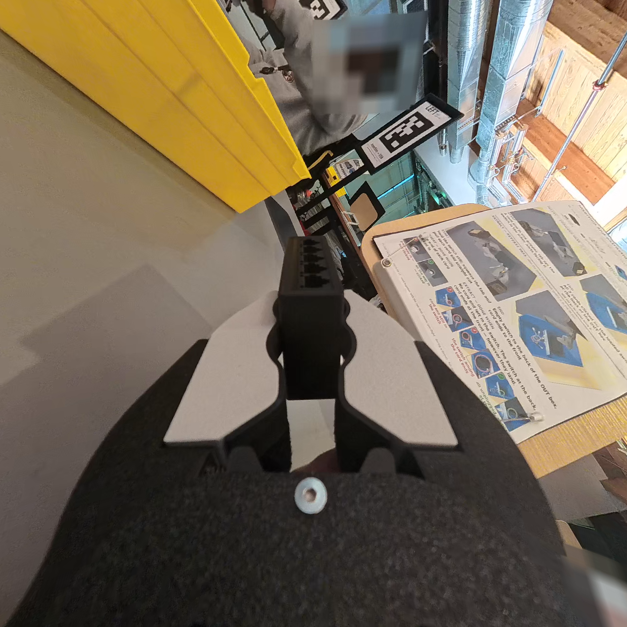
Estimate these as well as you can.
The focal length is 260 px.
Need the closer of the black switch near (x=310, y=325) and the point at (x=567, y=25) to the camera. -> the black switch near (x=310, y=325)
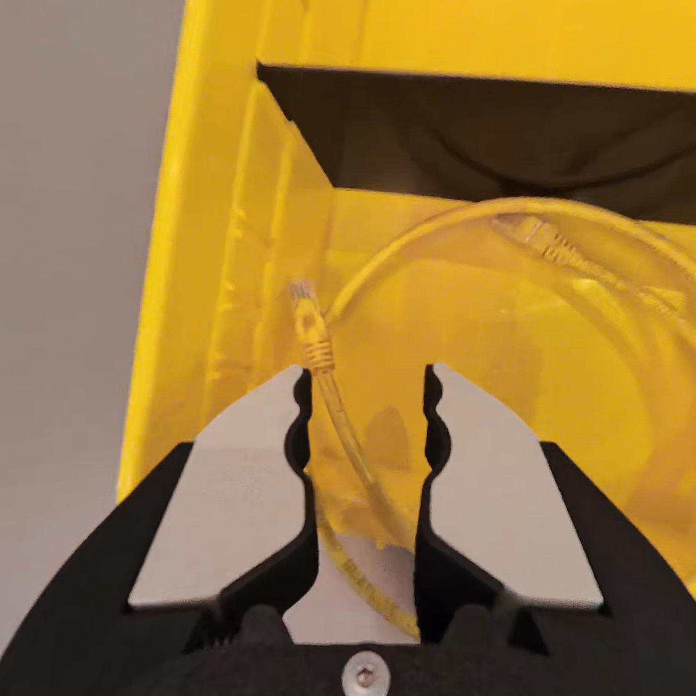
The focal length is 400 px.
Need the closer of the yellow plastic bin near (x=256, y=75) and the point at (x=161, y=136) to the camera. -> the yellow plastic bin near (x=256, y=75)
